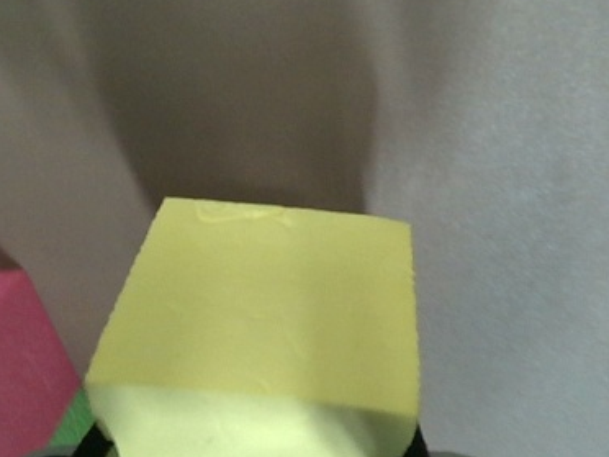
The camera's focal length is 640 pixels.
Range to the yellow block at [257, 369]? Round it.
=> That's 0.12 meters.
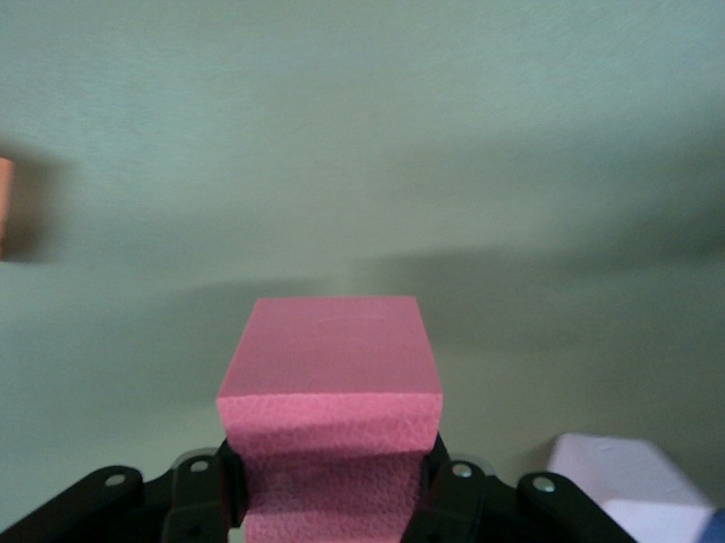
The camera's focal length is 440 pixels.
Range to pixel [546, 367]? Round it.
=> That's 0.29 meters.
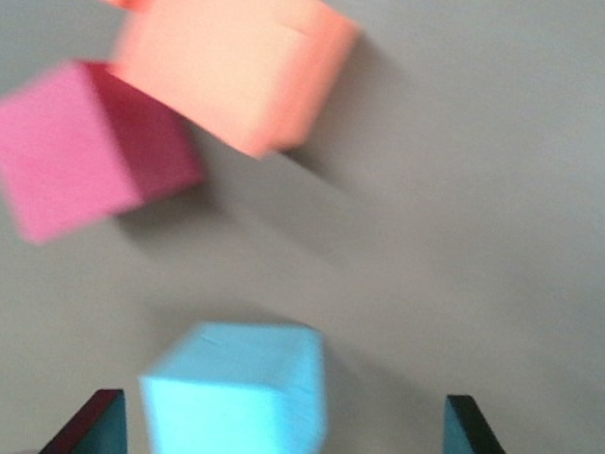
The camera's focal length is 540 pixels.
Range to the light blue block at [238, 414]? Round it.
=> That's 0.23 meters.
